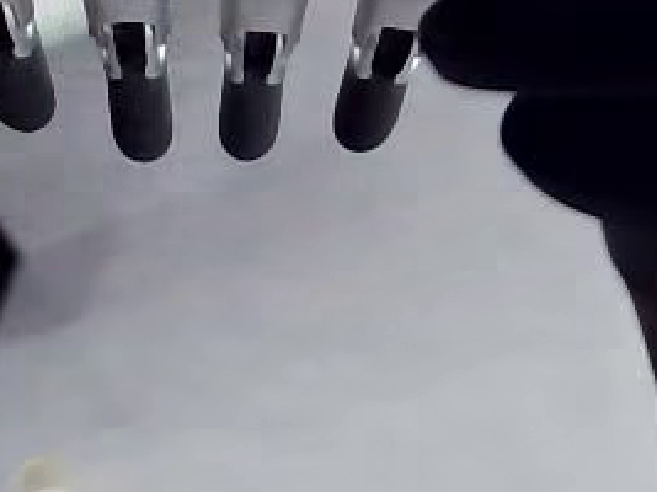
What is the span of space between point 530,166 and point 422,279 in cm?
86.3

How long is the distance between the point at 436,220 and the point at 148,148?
883 mm

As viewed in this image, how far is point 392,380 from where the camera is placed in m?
0.84

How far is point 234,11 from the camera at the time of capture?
0.475 feet

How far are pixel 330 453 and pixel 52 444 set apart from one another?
0.41 metres

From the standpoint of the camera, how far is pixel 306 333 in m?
0.95

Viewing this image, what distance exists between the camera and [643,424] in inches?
27.23

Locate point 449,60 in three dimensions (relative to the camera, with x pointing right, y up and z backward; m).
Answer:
(0.014, 0.022, -0.091)

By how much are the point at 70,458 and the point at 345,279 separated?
16.81 inches

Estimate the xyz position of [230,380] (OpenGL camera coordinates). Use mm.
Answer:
(-126, -170, -934)

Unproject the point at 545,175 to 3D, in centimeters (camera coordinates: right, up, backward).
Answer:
(2.8, 0.9, -9.7)

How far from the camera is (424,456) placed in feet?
2.44

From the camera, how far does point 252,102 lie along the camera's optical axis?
0.544 ft

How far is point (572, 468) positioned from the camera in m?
0.68

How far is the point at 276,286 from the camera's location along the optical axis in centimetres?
105.0

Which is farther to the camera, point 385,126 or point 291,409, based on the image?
point 291,409

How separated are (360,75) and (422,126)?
1101 mm

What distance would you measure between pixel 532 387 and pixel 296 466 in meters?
0.26

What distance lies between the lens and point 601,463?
2.218 ft
